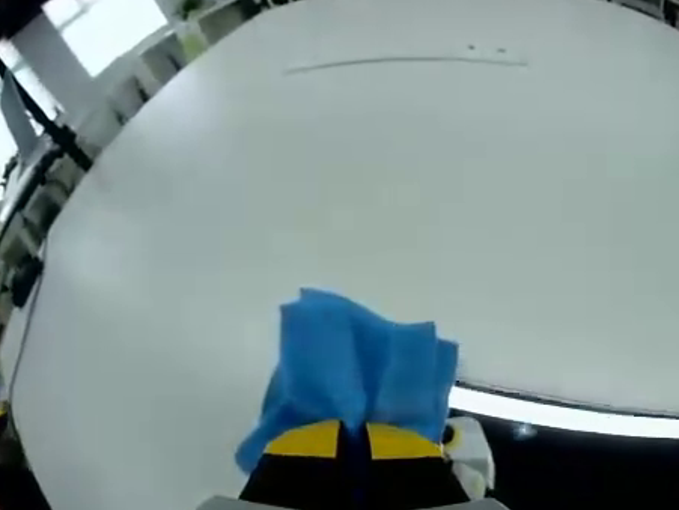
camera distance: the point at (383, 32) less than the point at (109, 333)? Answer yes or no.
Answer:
No.
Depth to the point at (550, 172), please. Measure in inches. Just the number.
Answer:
6.6
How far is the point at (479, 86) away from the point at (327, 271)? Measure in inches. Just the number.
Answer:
8.5
